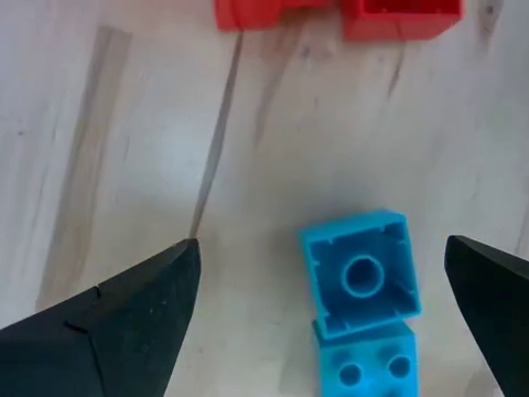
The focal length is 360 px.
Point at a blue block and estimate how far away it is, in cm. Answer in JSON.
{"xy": [357, 248], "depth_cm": 11.1}
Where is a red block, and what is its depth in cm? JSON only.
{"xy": [379, 20], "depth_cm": 10.5}
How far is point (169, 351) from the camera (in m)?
0.085
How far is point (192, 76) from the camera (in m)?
0.120
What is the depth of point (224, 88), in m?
0.121
